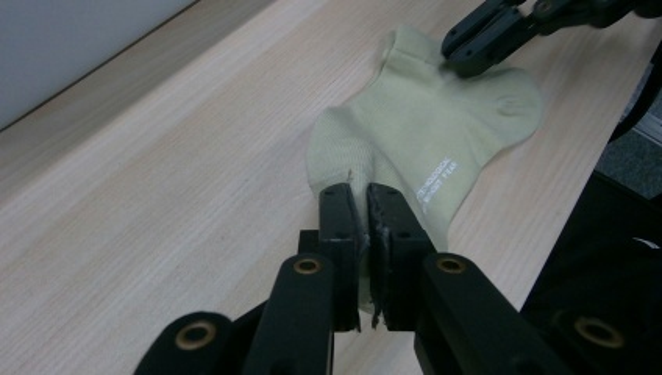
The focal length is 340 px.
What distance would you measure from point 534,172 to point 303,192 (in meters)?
0.13

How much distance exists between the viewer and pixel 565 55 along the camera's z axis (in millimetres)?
226

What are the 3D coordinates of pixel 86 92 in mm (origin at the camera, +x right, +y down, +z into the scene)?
(-129, -50, 178)

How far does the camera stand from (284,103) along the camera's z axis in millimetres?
188

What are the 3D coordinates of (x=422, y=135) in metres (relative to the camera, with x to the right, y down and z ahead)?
(0.050, -0.029, 0.185)

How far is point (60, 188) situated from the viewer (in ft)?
0.52

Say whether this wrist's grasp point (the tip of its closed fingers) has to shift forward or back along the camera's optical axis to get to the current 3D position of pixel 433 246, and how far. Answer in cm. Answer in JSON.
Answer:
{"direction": "back", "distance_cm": 3.8}

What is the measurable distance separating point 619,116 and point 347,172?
198 millimetres

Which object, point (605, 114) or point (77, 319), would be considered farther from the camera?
point (605, 114)

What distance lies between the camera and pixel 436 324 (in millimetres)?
68

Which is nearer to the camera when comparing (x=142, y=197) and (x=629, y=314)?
(x=142, y=197)

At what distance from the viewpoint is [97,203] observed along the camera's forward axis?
15.7 centimetres

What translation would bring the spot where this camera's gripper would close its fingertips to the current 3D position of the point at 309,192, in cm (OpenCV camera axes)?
(-2.0, -0.5, 5.6)

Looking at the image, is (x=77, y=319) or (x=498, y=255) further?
(x=498, y=255)

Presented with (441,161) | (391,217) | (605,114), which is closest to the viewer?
(391,217)

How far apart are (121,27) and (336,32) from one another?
119 millimetres

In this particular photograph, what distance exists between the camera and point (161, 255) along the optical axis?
5.94 inches

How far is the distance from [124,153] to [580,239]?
0.30 m

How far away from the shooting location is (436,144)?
18.4 centimetres

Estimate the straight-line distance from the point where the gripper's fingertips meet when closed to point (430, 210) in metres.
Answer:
0.07

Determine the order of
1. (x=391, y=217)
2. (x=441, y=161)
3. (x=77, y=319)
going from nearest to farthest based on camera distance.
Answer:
(x=391, y=217), (x=77, y=319), (x=441, y=161)

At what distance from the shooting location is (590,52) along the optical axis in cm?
23.0

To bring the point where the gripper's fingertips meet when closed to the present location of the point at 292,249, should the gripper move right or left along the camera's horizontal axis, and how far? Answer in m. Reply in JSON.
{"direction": "left", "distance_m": 0.027}

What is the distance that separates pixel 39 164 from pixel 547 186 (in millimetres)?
260

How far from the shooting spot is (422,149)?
182mm

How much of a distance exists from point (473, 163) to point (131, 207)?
17.5cm

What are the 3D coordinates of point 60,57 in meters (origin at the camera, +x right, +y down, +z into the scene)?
(-0.126, -0.061, 0.156)
